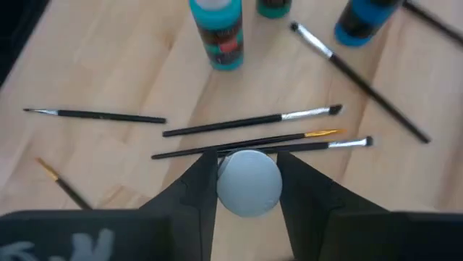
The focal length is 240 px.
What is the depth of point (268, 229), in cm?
18.9
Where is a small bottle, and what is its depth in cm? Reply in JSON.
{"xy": [215, 13], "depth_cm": 14.3}
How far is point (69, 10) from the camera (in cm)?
24.6
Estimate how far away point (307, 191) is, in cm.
7.0
